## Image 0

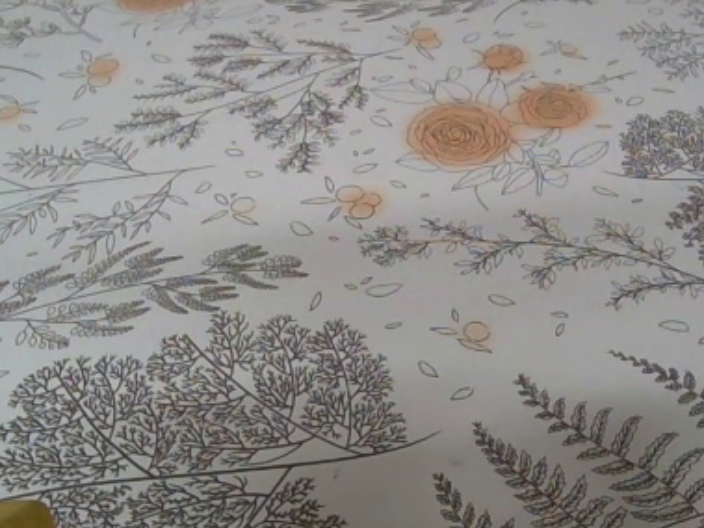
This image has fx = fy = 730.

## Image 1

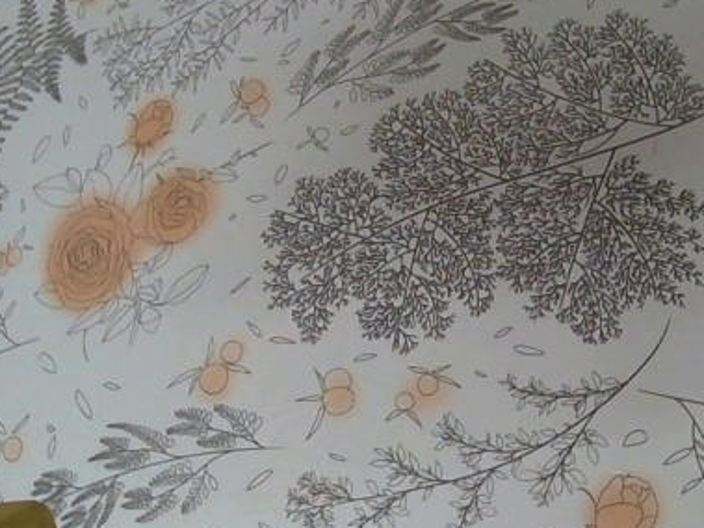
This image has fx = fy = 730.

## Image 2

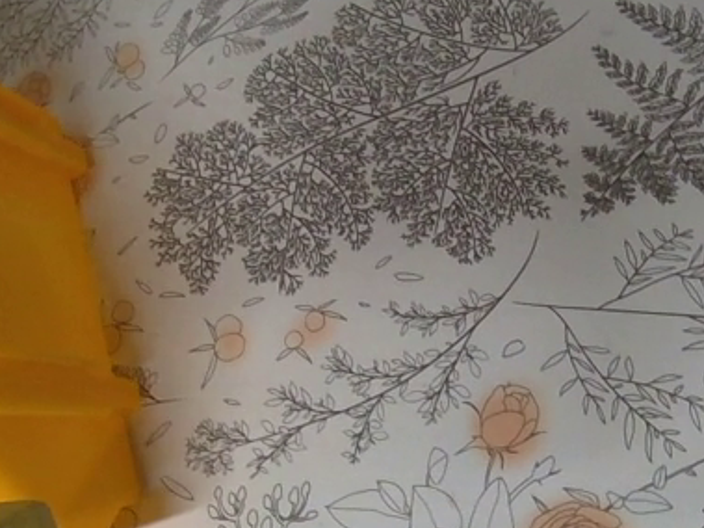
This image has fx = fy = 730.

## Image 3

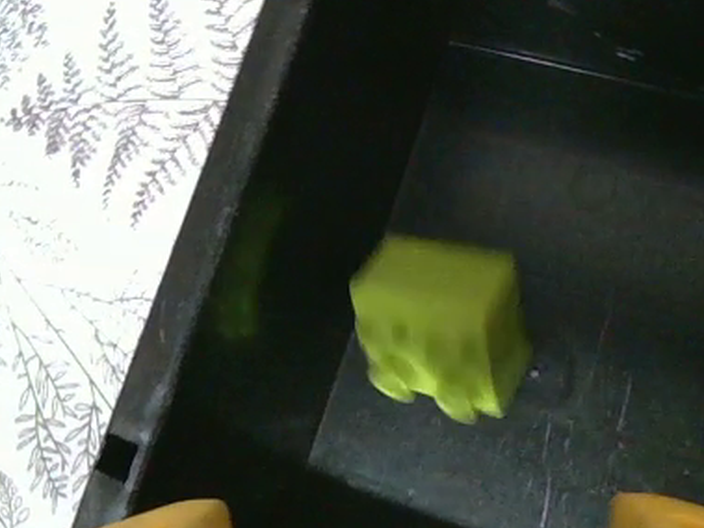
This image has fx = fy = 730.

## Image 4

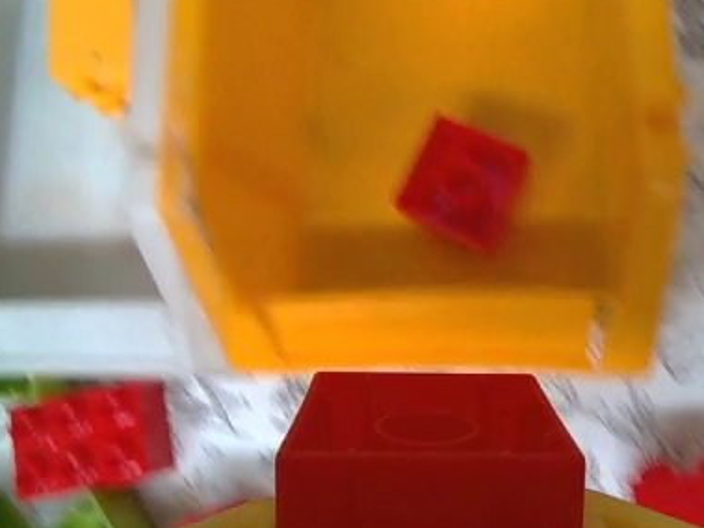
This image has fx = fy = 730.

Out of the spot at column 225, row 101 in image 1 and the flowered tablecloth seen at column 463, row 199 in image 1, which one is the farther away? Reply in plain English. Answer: Between the spot at column 225, row 101 in image 1 and the flowered tablecloth seen at column 463, row 199 in image 1, the more distant from the lens is the spot at column 225, row 101 in image 1.
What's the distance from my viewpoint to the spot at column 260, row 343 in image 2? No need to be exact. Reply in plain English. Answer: Seen from the camera, the spot at column 260, row 343 in image 2 lies at a depth of 237 mm.
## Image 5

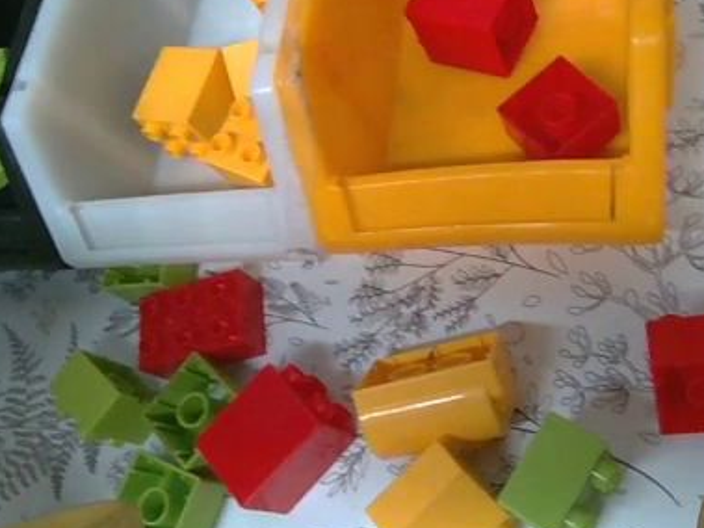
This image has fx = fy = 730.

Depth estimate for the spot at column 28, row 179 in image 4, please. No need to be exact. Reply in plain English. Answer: From the lens, the spot at column 28, row 179 in image 4 is about 284 mm away.
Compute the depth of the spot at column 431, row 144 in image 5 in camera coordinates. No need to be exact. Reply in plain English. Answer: The distance between the lens and the spot at column 431, row 144 in image 5 is 297 mm.
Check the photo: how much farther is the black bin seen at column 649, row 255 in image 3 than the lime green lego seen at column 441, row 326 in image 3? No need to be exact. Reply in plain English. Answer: The black bin seen at column 649, row 255 in image 3 sits deeper in the scene than the lime green lego seen at column 441, row 326 in image 3, by 24 mm.
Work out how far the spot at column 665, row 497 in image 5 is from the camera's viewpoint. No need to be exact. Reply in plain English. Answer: The photo places the spot at column 665, row 497 in image 5 at a depth of 219 mm.
